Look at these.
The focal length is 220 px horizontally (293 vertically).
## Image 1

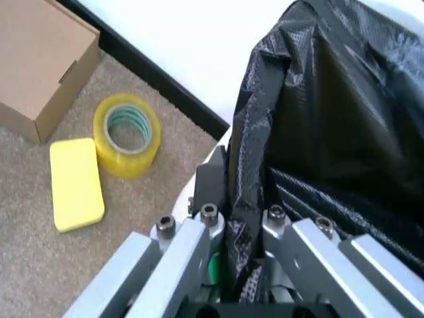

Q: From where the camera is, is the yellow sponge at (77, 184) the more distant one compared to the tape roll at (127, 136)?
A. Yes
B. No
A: B. No
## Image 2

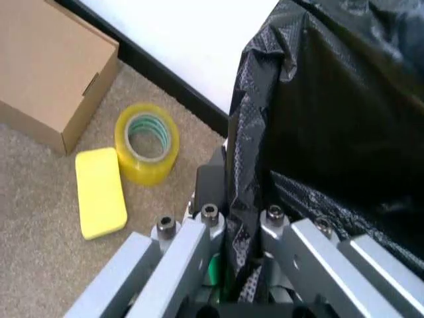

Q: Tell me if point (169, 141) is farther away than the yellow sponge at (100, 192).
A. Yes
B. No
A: A. Yes
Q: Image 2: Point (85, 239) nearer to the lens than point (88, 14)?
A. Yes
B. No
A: A. Yes
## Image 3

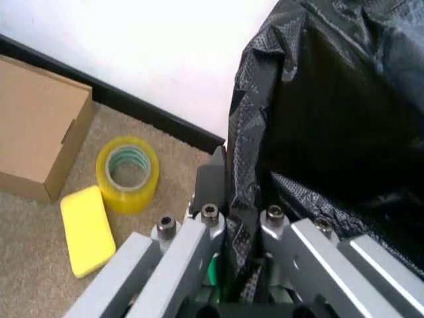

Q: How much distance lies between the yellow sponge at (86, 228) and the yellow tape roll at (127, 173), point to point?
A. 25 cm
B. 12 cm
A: B. 12 cm
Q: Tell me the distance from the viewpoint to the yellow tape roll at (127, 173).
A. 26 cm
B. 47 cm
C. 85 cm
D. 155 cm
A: B. 47 cm
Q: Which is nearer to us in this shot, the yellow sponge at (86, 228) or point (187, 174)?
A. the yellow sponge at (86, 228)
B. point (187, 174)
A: A. the yellow sponge at (86, 228)
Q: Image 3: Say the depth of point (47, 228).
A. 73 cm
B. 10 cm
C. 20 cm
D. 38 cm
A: D. 38 cm
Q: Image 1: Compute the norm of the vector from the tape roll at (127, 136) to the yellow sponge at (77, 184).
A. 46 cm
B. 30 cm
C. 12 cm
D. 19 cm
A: C. 12 cm
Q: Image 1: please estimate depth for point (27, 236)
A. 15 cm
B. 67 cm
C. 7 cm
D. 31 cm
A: D. 31 cm
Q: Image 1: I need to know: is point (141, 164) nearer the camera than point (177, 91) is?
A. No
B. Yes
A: B. Yes
